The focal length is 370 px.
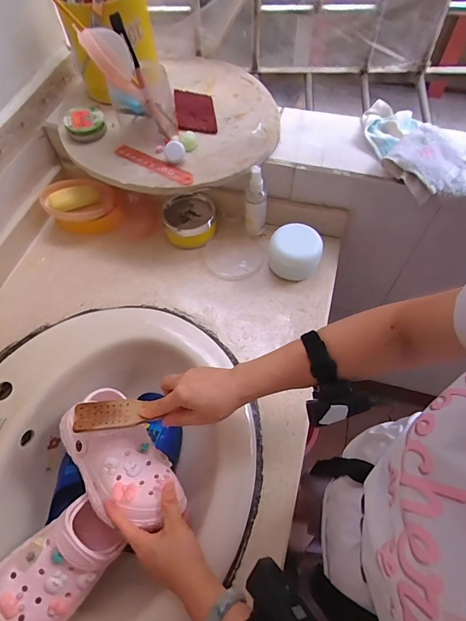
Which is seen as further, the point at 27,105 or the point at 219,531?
the point at 27,105

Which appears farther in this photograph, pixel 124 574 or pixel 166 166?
pixel 166 166

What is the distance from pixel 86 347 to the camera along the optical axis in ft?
1.919

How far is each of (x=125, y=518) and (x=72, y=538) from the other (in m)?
0.063

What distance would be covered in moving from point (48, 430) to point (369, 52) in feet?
3.091

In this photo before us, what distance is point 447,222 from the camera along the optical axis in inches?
25.06

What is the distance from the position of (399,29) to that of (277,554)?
94.7cm

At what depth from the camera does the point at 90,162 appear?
24.28 inches

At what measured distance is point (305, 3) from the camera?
0.715 m

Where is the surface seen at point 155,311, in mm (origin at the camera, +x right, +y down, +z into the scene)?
(-133, 2, 633)

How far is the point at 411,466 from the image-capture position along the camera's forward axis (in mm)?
238

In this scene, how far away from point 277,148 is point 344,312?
1.337 feet

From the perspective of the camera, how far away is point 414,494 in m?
0.228

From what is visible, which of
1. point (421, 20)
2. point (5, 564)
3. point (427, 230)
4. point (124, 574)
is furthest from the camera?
point (421, 20)

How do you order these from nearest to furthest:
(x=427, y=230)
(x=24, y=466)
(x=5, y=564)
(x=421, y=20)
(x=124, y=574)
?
1. (x=5, y=564)
2. (x=124, y=574)
3. (x=24, y=466)
4. (x=427, y=230)
5. (x=421, y=20)

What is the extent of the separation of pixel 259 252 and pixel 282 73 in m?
0.441

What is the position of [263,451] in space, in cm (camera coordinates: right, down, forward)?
(4.2, 19.8, 51.7)

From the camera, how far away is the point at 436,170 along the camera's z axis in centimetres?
57.2

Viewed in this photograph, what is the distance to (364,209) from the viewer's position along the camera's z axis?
648 mm

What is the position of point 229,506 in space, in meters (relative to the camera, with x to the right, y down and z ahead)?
(-0.004, 0.261, 0.489)

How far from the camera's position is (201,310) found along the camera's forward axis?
0.639 metres

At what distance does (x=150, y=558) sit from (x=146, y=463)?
0.360 feet

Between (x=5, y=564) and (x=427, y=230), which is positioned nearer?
(x=5, y=564)
